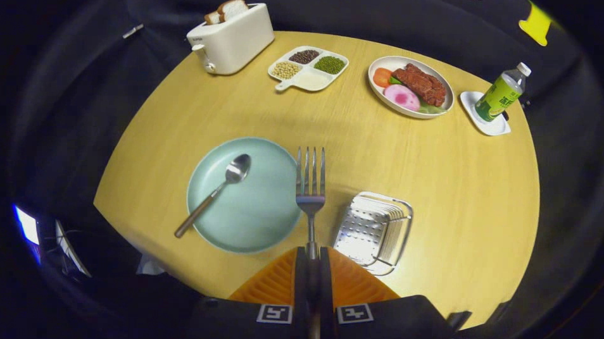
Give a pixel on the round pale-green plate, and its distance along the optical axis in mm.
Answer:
[259,221], 305 mm

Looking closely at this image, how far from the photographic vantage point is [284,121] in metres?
0.379

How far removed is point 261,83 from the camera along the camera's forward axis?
1.407 feet

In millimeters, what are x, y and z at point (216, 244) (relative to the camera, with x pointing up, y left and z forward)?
(-132, 133, 283)

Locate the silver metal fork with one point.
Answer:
[310,183]

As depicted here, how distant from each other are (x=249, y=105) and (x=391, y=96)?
291mm

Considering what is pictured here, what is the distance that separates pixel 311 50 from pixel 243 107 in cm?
25.3

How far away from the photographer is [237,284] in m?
0.274

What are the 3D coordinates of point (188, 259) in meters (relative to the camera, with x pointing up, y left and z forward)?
(-0.182, 0.203, 0.295)

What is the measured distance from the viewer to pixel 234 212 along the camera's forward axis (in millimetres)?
314

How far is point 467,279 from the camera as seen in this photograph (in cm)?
22.0

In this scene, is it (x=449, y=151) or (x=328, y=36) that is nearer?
(x=449, y=151)

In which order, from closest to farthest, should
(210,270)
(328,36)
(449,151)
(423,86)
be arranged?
(210,270), (449,151), (423,86), (328,36)

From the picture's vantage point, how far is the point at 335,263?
0.375 ft

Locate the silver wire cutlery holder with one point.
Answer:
(375,229)

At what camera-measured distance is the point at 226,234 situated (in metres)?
0.299

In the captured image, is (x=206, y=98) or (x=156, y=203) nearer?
(x=156, y=203)

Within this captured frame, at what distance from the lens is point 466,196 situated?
280mm

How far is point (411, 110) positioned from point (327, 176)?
214 mm

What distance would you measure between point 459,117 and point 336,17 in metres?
0.478

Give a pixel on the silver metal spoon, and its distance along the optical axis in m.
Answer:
(216,191), 0.323 m
